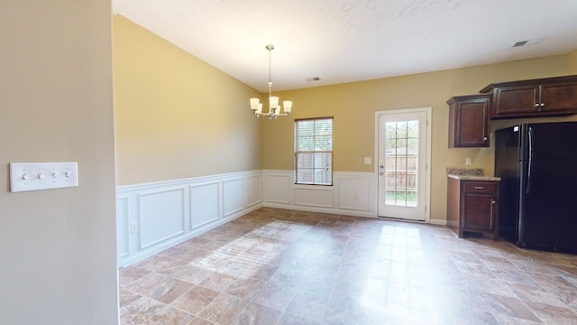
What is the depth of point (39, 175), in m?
0.908
